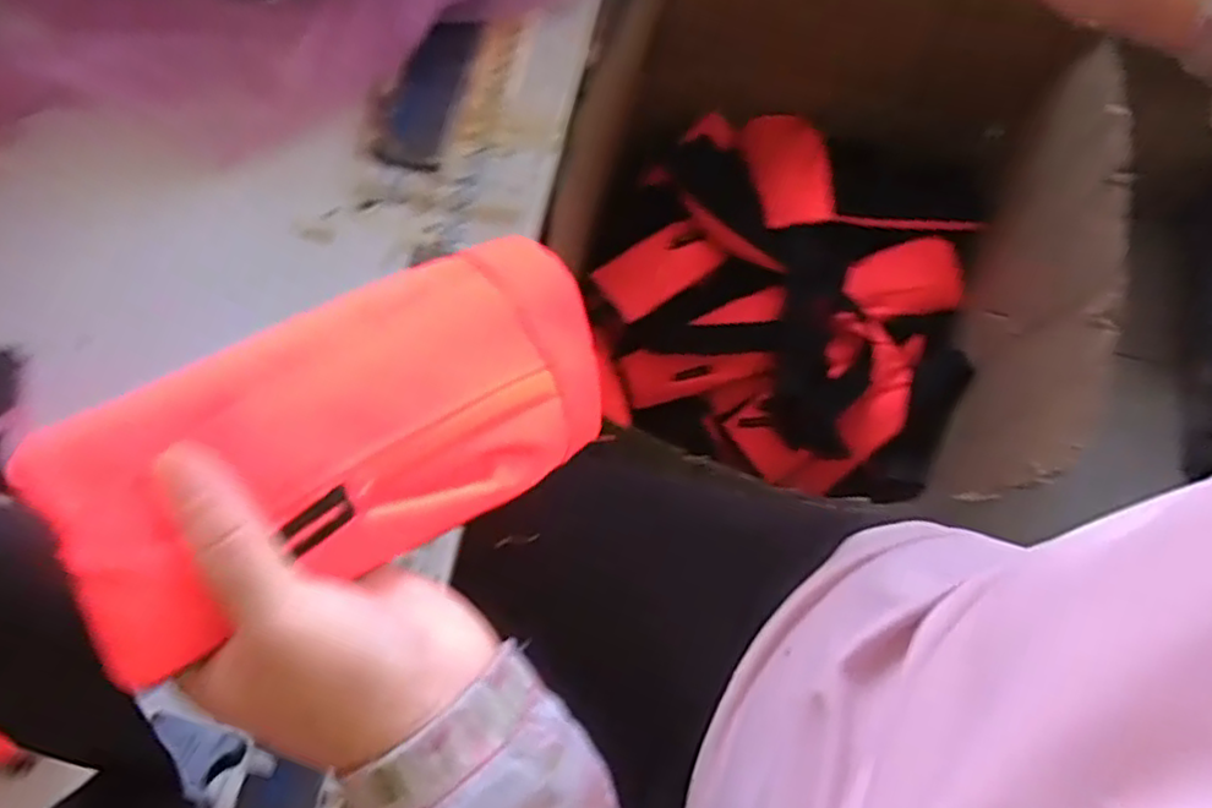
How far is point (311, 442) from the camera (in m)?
0.269
